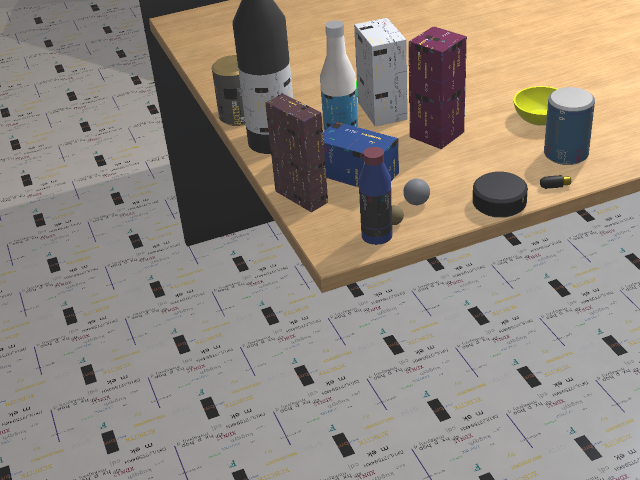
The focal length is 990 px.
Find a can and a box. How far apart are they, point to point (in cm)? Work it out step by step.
Can: at (500, 194), depth ≈ 154.0 cm
Box: at (350, 150), depth ≈ 160.3 cm
Difference in the image plane ≈ 24.2 cm
Depth difference = 160.3 − 154.0 = 6.3 cm
Distance = √(difference in the image plane² + depth difference²) = √(24.2² + 6.3²) = 25.0 cm
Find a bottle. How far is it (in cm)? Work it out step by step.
Location: (338, 80)
Edge pixels: (334, 20), (340, 122)
Apparent span = √((340 − 334)² + (122 − 20)²) = 102 px
Actual span ≈ 17.3 cm
Distance from the camera = focal length × actual span / apparent span = 990 × 17.3 / 102 = 167.9 cm
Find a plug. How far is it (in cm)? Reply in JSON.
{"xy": [555, 181], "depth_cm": 159.0}
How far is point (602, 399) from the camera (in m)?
2.091
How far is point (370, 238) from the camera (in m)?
1.513
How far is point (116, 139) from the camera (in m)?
3.059
